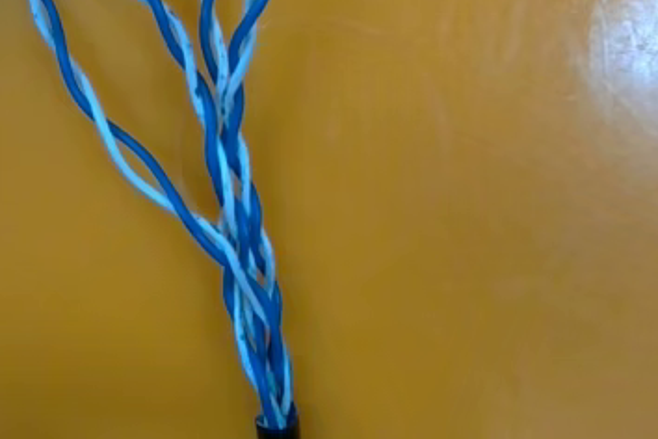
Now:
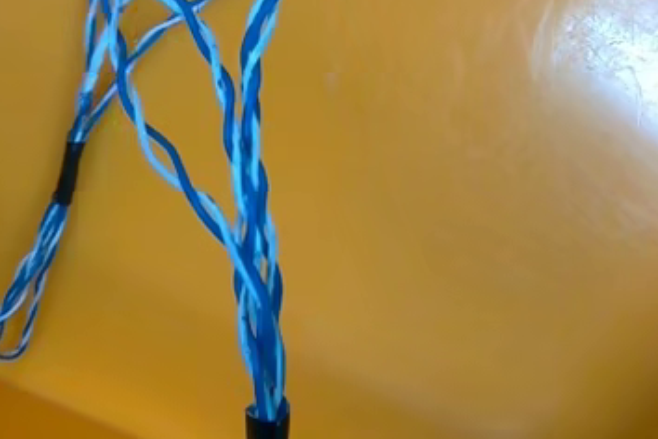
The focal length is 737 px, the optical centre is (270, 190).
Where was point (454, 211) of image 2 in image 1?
[495, 411]
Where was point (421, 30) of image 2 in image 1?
[345, 64]
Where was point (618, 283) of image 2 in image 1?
out of view
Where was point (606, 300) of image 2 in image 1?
out of view
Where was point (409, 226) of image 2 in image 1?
out of view
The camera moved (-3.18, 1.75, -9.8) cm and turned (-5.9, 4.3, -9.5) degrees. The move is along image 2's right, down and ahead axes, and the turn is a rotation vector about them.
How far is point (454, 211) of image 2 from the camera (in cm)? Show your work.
Same point in image 1: (495, 411)
Lens distortion: small
Corrected for the turn = (495, 411) rotated by (5.9, -4.3, 9.5) degrees = (399, 355)
Shift in y = 355 - 211 = 144 px
Pixels from centre = 355 - 190 = 165 px
Depth = (focal length · move down - pixels from centre · move ahead) / shift = (737 · 1.75 - 165 · (-9.8)) / 144 = (1289.75 - (-1617)) / 144 = 2906.75 / 144 = 20.2 cm
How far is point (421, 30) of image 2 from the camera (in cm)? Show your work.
Same point in image 1: (345, 64)
Lens distortion: small
Corrected for the turn = (345, 64) rotated by (5.9, -4.3, 9.5) degrees = (317, -5)
Shift in x = 317 - 421 = -104 px
Pixels from centre = 317 - 270 = 47 px
Depth = (focal length · move right - pixels from centre · move ahead) / shift = (737 · (-3.18) - 47 · (-9.8)) / (-104) = (-2343.66 - (-460.6)) / (-104) = -1883.06 / (-104) = 18.1 cm
